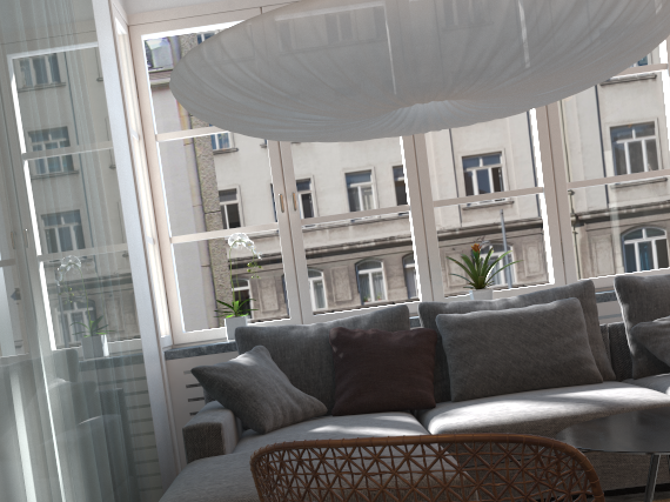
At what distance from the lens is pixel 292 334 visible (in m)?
4.82

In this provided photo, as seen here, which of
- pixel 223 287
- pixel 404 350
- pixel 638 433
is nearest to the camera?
pixel 638 433

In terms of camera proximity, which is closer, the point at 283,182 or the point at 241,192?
the point at 283,182

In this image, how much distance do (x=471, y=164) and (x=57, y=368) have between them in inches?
2246

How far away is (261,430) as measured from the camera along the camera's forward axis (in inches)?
167

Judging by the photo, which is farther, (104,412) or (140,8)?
(140,8)

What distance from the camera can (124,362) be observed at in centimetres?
398

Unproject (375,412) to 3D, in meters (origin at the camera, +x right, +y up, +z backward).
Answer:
(0.18, -0.70, -4.50)

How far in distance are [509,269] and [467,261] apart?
176 feet

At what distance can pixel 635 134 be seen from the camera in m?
53.9

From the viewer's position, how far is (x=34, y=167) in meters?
3.06

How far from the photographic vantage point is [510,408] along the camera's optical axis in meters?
4.11

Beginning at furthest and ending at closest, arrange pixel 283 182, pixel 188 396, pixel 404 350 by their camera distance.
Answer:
pixel 283 182
pixel 188 396
pixel 404 350

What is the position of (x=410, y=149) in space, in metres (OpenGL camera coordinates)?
(0.39, 0.51, -5.49)

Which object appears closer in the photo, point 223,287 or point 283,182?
point 283,182

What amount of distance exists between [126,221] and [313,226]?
5734 cm

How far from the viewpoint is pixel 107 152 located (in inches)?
171

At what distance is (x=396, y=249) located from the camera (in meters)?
60.4

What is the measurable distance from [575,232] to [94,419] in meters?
53.2

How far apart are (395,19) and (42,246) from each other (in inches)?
48.5

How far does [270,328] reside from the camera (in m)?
4.86

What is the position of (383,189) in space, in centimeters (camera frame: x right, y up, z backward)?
(276, 342, -6072)

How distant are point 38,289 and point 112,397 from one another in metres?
0.88
